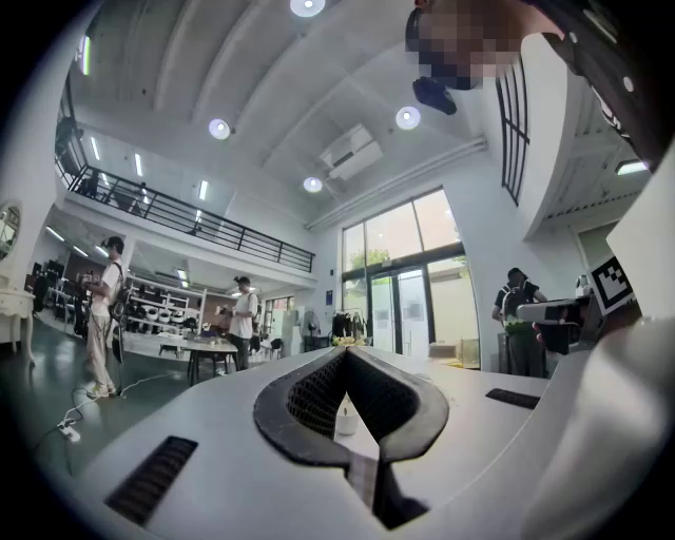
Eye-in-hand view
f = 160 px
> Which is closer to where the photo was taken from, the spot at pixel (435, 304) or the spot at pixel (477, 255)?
the spot at pixel (477, 255)
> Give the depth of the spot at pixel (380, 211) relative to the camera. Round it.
roughly 4.6 m
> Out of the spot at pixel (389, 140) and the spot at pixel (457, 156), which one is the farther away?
the spot at pixel (389, 140)
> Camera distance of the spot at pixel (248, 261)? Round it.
roughly 3.7 m
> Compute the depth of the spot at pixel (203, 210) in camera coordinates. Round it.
roughly 3.1 m
